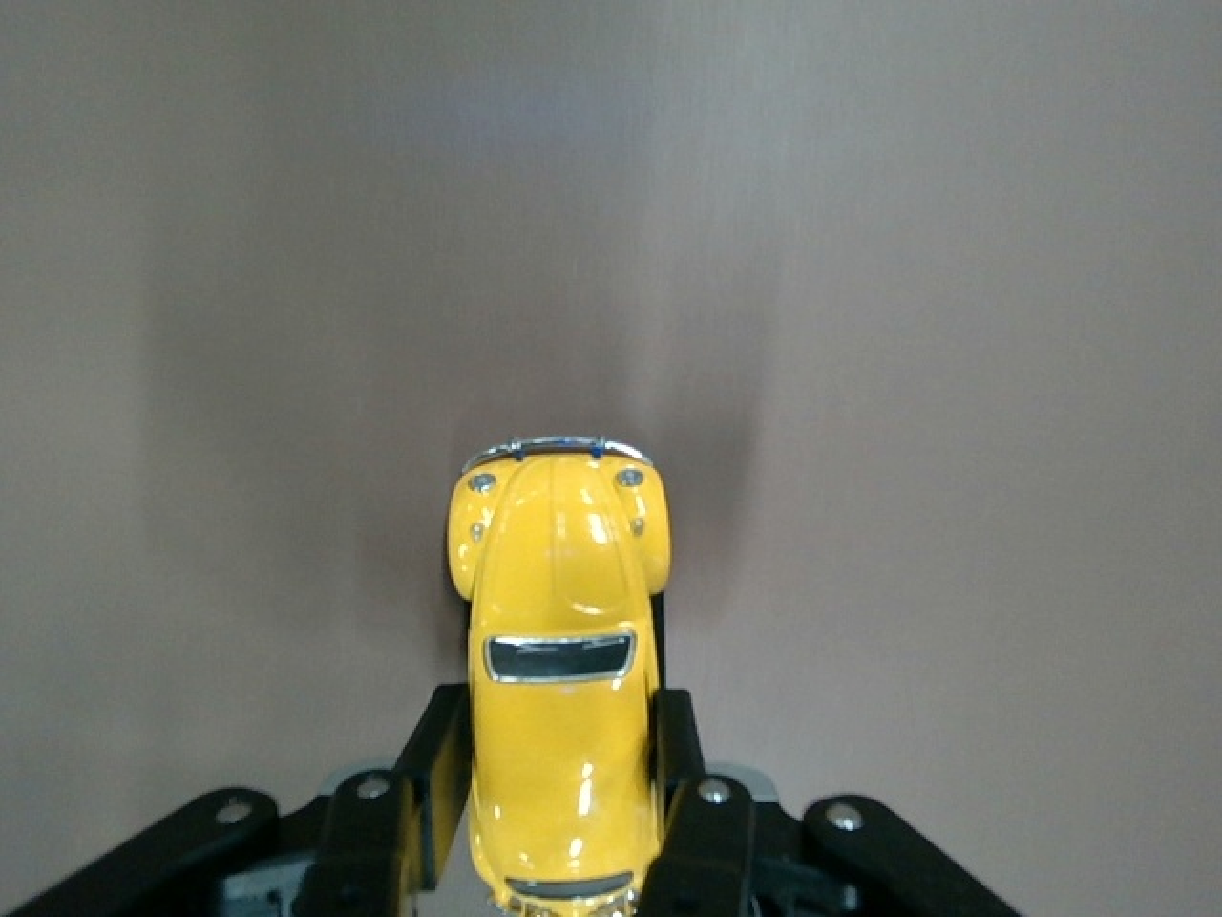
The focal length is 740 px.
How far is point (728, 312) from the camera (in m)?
0.17
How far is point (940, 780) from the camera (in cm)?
18.3
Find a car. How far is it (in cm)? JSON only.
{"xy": [558, 530], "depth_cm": 14.7}
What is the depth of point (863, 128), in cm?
16.5
